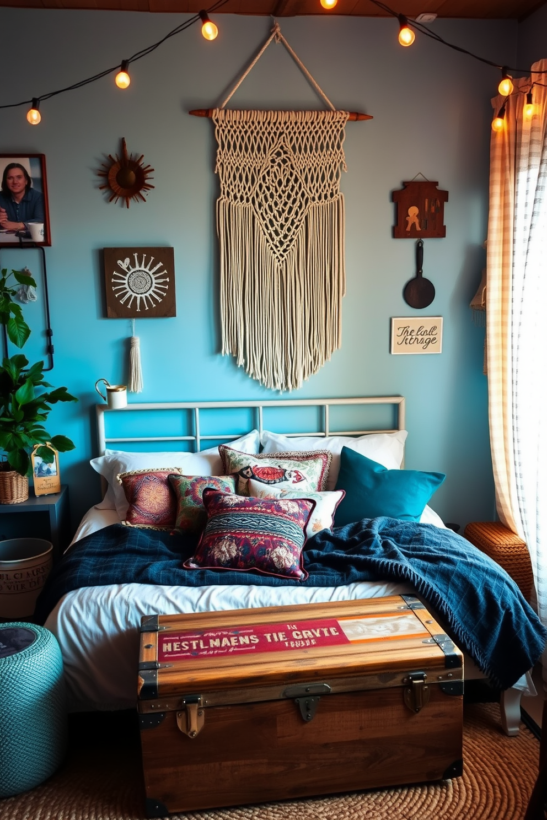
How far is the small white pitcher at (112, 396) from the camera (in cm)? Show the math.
Endpoints: (95, 389), (126, 389)
Actual size ≈ 14.5 cm
Size in pixels = 126 − 95 = 31 px
Focal length ≈ 680 px
Distance from the camera = focal length × actual size ÷ size in pixels = 680 × 14.5 ÷ 31 = 318.1 cm
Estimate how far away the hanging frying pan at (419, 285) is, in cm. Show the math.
Endpoints: (423, 241), (405, 302)
Actual size ≈ 31.6 cm
Size in pixels = √((423 − 405)² + (302 − 241)²) = 64 px
Distance from the camera = focal length × actual size ÷ size in pixels = 680 × 31.6 ÷ 64 = 335.8 cm
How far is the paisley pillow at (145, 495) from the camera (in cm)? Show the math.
Endpoints: (120, 474), (179, 473)
Actual size ≈ 25.1 cm
Size in pixels = √((179 − 120)² + (474 − 473)²) = 59 px
Distance from the camera = focal length × actual size ÷ size in pixels = 680 × 25.1 ÷ 59 = 289.3 cm
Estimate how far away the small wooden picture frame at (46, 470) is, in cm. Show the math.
Endpoints: (38, 444), (43, 495)
Actual size ≈ 23.2 cm
Size in pixels = √((43 − 38)² + (495 − 444)²) = 51 px
Distance from the camera = focal length × actual size ÷ size in pixels = 680 × 23.2 ÷ 51 = 309.3 cm
